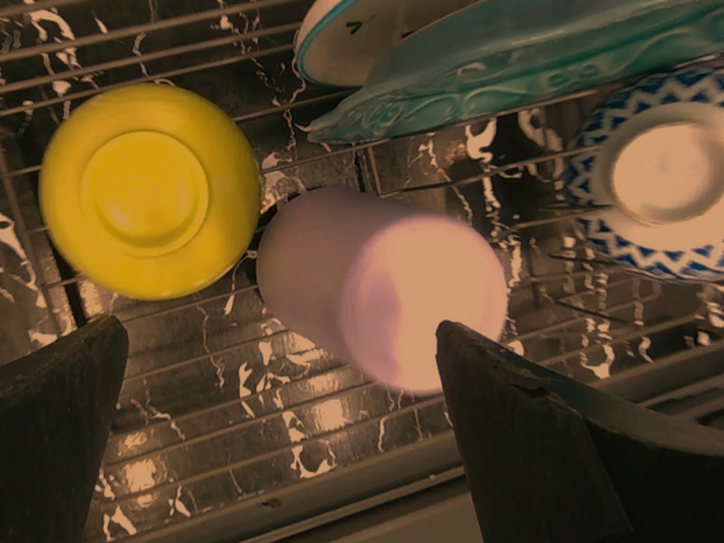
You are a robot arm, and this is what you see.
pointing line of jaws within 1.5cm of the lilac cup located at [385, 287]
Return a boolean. false
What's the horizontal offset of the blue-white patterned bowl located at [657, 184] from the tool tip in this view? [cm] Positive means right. +17.2
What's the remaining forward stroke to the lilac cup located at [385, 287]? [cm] 2.4
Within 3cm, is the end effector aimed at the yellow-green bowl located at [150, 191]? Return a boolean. false
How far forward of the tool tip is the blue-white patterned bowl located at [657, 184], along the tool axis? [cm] 10.7
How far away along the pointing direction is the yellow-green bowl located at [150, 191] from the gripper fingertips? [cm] 8.6
